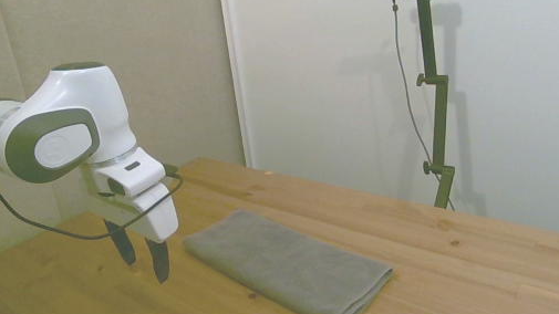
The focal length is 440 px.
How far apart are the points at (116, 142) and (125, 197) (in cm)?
7.7
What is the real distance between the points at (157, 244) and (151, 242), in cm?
1.2
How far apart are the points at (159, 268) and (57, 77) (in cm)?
31.8
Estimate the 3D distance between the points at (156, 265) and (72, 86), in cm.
29.4
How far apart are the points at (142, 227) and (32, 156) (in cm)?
18.8
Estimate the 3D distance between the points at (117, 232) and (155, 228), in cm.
15.0
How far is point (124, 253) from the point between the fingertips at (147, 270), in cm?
4.9
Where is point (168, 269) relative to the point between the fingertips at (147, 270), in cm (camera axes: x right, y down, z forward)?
4.1, -1.3, -3.0
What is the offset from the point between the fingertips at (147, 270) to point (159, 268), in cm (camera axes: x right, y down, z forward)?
3.1, -2.1, -4.7
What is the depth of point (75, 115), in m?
0.541
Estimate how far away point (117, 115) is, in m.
0.597
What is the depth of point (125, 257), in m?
0.722
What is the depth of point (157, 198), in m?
0.598
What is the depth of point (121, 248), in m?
0.715
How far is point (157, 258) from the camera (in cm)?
65.3
